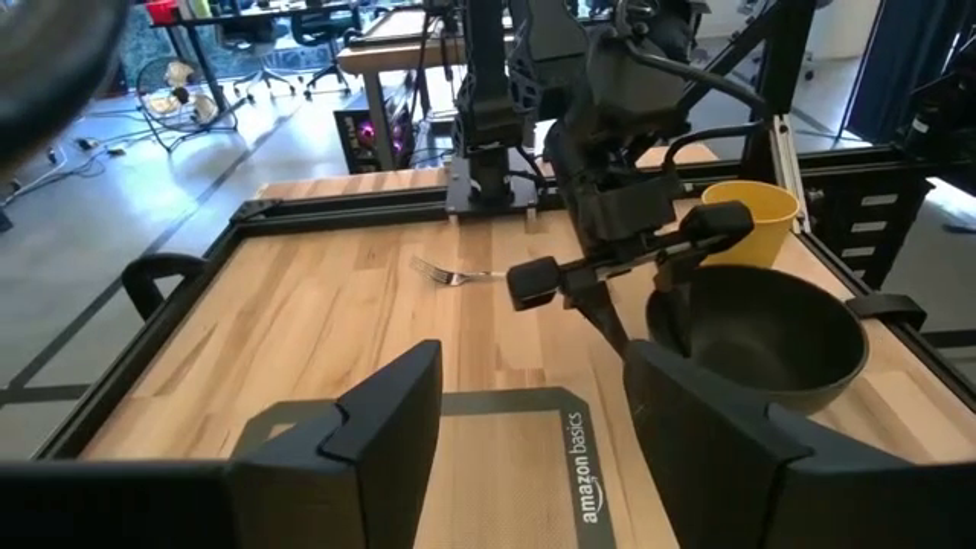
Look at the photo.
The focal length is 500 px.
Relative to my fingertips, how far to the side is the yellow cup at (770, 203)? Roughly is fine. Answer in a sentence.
Centering the tool tip on the yellow cup at (770, 203) calls for a sideways translation of 25 cm to the right.

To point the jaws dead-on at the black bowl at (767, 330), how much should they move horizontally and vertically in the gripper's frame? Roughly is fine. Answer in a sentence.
Aligning the claw with the black bowl at (767, 330) in the end effector's frame takes 23 cm to the right and 13 cm down.

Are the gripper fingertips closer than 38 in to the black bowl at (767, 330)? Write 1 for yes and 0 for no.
1

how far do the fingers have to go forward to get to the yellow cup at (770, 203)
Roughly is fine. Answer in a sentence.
Along the gripper's pointing direction, the yellow cup at (770, 203) lies ahead of the fingertips by 36 cm.

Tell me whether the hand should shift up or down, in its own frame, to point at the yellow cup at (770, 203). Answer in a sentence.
In gripper coordinates, the vertical direction toward the yellow cup at (770, 203) is down.

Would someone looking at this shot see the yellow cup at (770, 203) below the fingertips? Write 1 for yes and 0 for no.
0.

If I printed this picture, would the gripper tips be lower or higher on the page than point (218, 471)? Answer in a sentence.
The gripper tips are higher in the picture.

